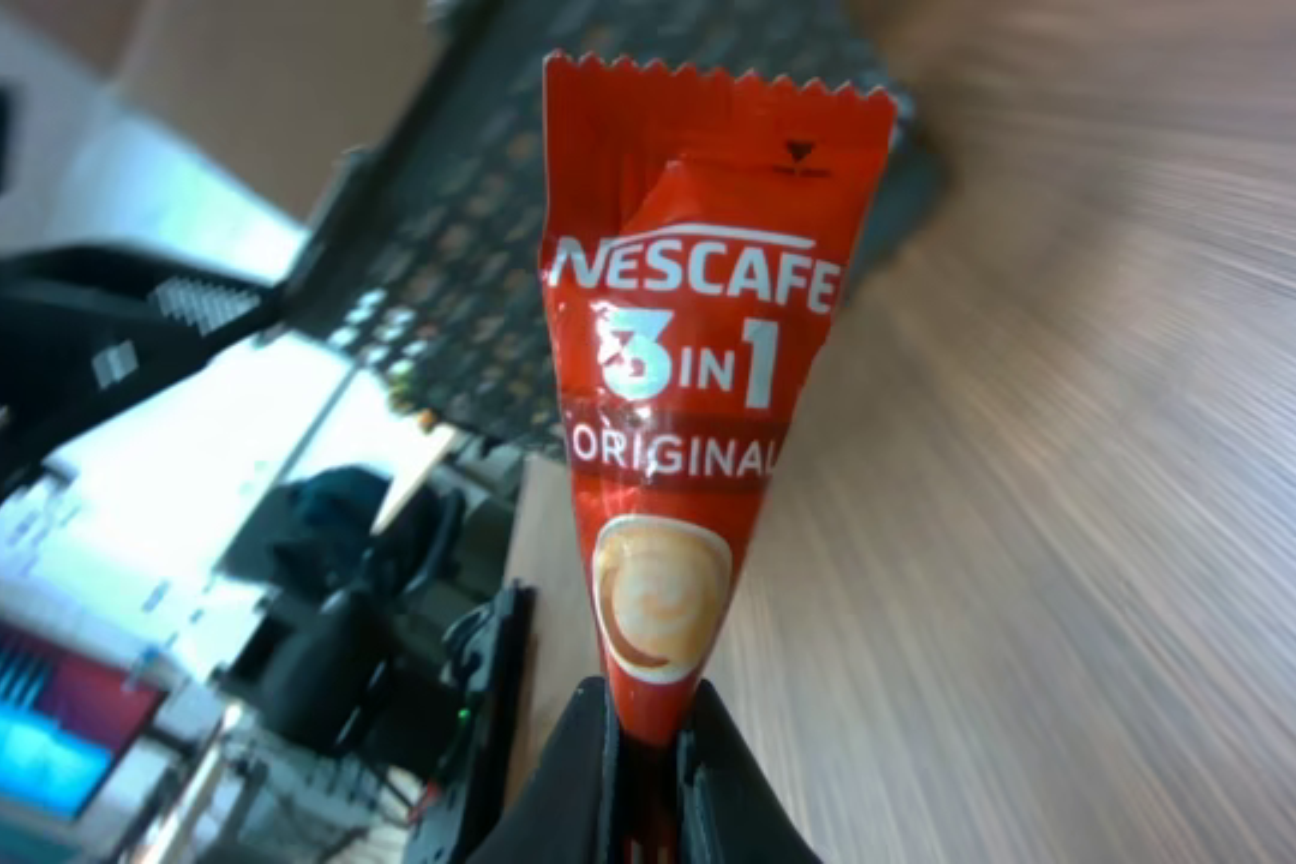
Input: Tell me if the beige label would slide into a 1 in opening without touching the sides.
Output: Yes
